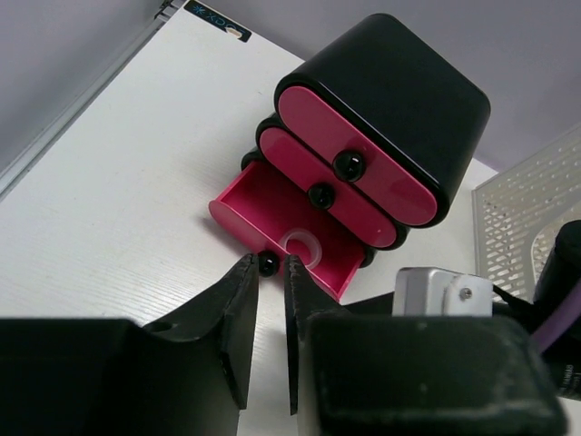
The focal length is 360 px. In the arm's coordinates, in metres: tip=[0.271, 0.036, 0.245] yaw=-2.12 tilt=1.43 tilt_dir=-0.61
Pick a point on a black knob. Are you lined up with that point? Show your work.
Black knob: at (349, 163)
Going straight down, the gripper lands at: (181, 354)
Gap right in the image: about 0.100 m
Gap up in the image: about 0.141 m
Image right, in the arm's axes = (cos(yaw), sin(yaw)) = (cos(-2.12), sin(-2.12)) = (-0.522, -0.853)
Image up, in the arm's axes = (-sin(yaw), cos(yaw)) = (0.853, -0.522)
Move = gap right * image right + gap up * image up = 0.100 * (-0.522, -0.853) + 0.141 * (0.853, -0.522) = (0.068, -0.159) m
Target = tip + move = (0.271, 0.036) + (0.068, -0.159) = (0.339, -0.123) m
Length of the move = sqrt(0.068^2 + (-0.159)^2) = 0.173 m
Lined up (within 0.02 m)? 0.173 >= 0.02, so no
